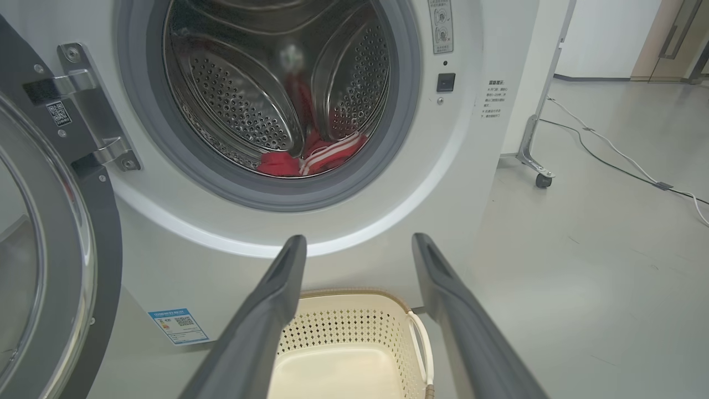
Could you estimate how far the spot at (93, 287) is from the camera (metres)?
Approximately 0.181m.

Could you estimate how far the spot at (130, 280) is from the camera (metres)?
Approximately 0.378m.

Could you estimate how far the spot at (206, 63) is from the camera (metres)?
Approximately 0.547m.

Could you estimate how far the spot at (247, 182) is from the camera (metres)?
Approximately 0.360m.

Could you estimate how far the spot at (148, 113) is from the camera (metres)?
Approximately 0.280m.

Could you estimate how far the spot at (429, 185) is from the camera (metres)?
Approximately 0.378m.

